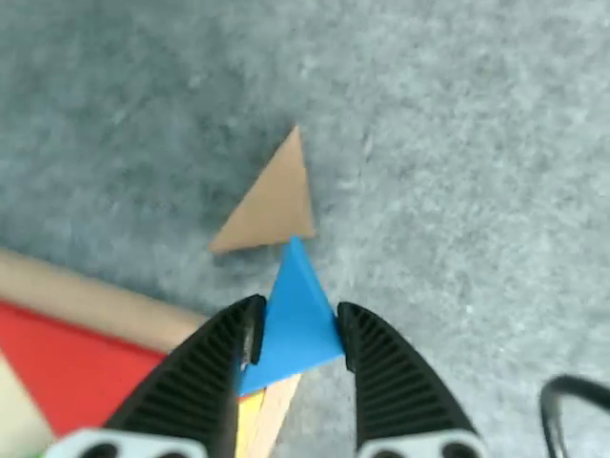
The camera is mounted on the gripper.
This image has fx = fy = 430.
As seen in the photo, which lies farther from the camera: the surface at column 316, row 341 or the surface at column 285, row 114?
The surface at column 285, row 114.
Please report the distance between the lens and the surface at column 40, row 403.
5.7 inches.
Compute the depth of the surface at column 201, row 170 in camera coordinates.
5.5 inches.
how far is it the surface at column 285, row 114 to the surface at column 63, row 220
3.2 inches.
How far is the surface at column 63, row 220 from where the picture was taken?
5.6 inches.
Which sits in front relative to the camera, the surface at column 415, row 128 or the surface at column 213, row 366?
The surface at column 213, row 366.
